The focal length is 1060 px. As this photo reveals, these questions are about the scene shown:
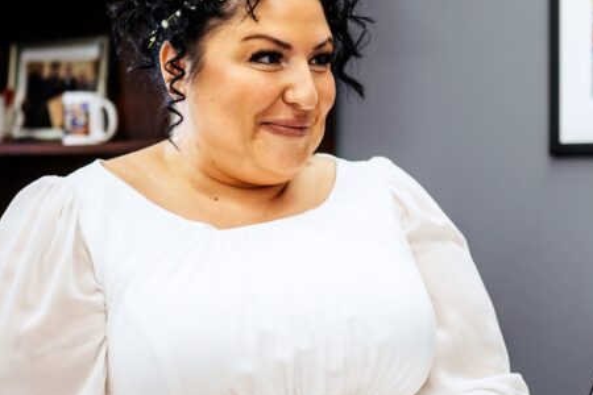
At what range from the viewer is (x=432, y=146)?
248cm

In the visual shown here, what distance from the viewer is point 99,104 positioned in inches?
106

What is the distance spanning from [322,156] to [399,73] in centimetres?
83

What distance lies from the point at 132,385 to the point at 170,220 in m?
0.23

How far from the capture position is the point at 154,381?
1384mm

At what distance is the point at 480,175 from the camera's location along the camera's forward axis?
242 centimetres

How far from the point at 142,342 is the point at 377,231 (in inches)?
15.0

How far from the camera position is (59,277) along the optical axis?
4.60 ft

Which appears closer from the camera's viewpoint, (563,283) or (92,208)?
(92,208)

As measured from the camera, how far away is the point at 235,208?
157cm

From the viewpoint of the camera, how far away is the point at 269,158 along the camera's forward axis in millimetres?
1502

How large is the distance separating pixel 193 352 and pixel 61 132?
1650mm

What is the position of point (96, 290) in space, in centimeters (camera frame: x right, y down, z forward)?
(-26, 12, 143)

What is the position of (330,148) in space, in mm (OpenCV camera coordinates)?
(84, -123, 2624)

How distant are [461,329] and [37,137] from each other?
5.63ft

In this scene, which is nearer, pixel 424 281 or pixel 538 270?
pixel 424 281

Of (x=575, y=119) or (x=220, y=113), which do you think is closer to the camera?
(x=220, y=113)

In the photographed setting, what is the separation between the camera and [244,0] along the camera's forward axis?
1.47 m

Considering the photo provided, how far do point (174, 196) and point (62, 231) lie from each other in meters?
0.17

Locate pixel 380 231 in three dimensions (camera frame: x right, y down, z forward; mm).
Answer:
(124, 49, 1556)

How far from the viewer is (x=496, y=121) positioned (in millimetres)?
2387
